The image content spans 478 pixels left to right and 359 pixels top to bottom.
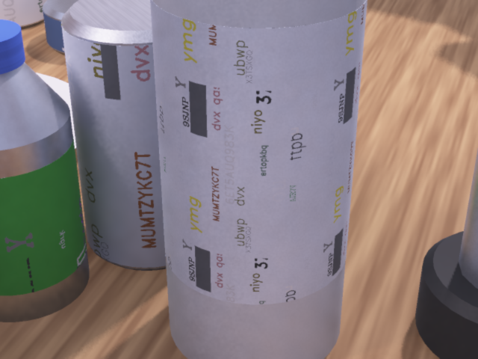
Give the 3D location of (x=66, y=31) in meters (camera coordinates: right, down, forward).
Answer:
(-0.073, -0.063, 0.340)

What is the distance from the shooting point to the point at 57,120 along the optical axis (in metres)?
0.331

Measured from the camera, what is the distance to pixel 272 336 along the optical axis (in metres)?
0.315

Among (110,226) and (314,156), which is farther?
(110,226)

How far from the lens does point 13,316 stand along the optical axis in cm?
35.6

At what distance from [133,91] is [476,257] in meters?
0.155

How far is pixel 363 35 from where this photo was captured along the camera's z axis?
0.915 ft

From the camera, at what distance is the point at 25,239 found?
0.338 m

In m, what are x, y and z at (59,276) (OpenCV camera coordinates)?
(-0.080, 0.043, 0.357)

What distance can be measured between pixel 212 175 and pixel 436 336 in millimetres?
122

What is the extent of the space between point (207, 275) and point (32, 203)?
0.082 meters

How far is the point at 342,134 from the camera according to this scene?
0.285 metres

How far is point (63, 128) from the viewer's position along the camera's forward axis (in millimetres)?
333

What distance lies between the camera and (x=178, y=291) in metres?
0.324

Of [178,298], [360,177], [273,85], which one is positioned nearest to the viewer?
[273,85]

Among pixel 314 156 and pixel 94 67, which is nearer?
pixel 314 156

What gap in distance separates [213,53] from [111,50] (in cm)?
8.5

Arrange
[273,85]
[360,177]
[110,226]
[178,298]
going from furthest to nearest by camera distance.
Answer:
[360,177], [110,226], [178,298], [273,85]

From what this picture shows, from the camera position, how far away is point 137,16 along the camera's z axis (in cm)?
34.3

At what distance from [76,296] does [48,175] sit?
0.068 meters

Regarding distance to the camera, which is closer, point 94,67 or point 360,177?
point 94,67

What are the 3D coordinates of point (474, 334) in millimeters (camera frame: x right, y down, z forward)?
(92, 60, 313)

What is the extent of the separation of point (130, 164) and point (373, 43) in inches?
13.73
